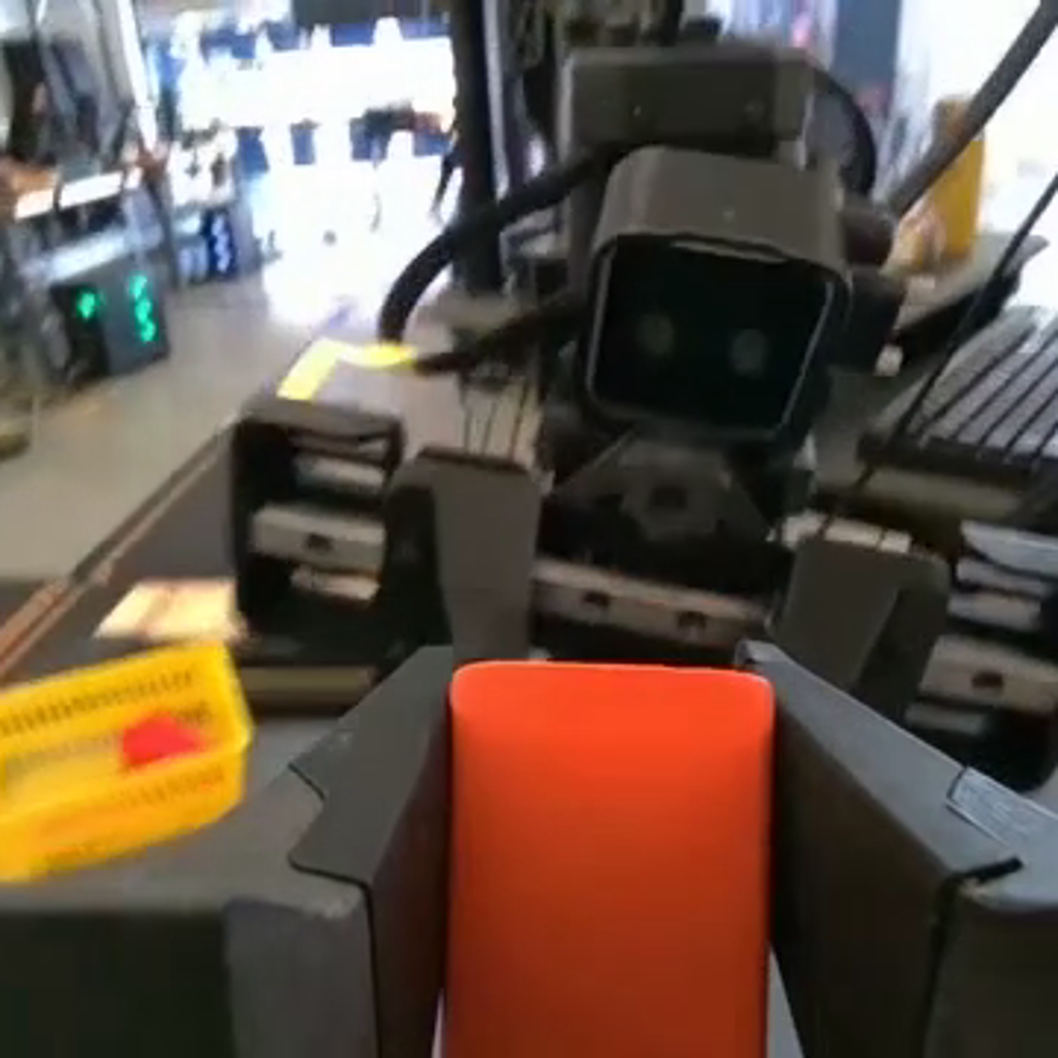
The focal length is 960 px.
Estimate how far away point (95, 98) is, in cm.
477.4
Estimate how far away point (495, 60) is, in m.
0.867
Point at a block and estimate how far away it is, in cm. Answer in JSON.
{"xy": [609, 836], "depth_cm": 8.4}
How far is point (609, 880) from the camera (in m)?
0.084
